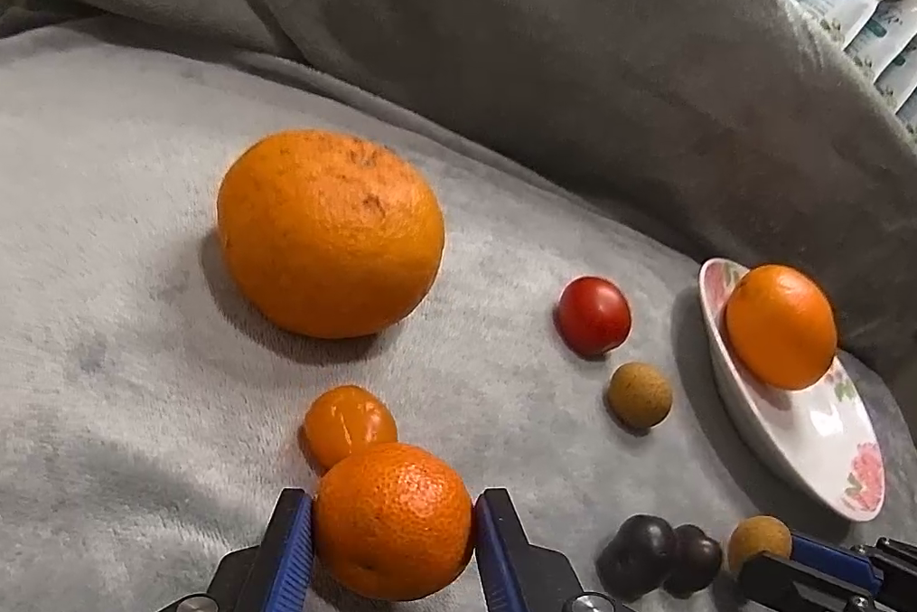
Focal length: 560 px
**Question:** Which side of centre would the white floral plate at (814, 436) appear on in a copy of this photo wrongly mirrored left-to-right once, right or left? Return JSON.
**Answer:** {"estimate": "left"}

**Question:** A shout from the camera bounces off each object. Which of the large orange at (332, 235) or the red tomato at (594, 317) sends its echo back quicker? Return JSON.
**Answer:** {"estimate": "the large orange"}

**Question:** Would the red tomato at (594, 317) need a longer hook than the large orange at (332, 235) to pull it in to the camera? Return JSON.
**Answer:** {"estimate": "yes"}

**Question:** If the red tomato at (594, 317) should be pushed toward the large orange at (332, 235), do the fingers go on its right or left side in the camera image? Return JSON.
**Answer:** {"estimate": "right"}

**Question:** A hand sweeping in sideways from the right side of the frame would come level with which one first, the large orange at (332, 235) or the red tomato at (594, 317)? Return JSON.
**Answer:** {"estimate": "the red tomato"}

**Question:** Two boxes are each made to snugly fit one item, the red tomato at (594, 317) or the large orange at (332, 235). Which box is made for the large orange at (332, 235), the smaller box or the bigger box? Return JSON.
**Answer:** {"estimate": "the bigger box"}

